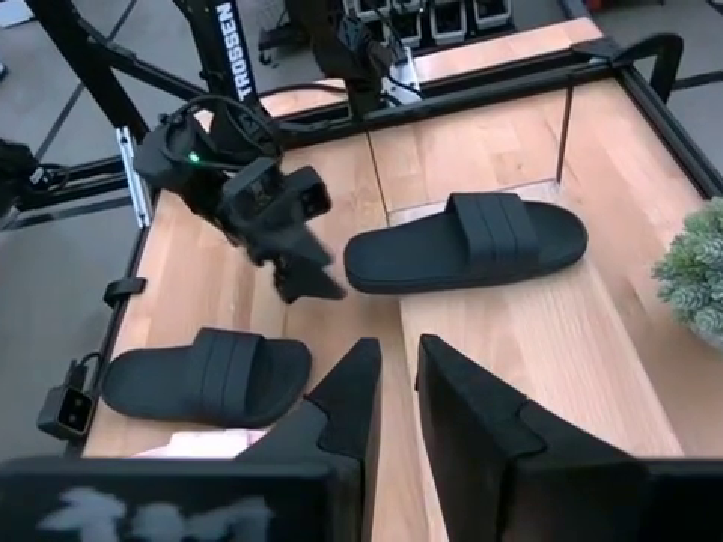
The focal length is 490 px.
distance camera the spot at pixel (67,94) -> roughly 124.4 in
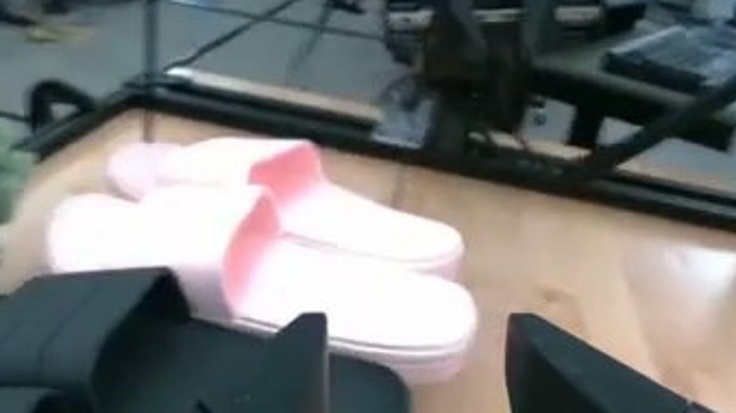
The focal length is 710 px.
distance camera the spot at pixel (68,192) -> roughly 23.4 in
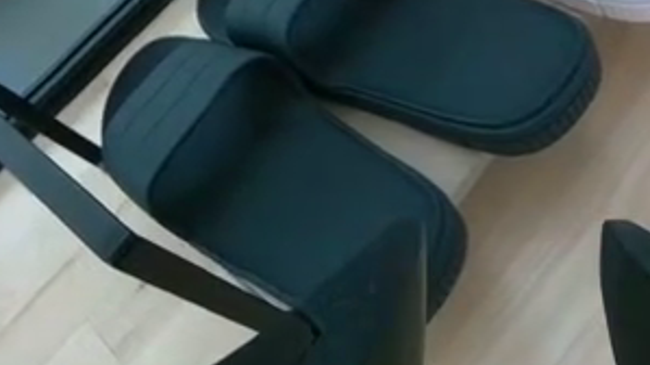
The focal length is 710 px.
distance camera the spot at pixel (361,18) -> roughly 13.2 in
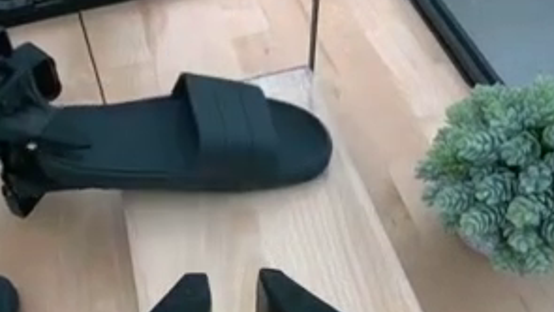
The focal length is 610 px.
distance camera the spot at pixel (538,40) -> roughly 76.6 in
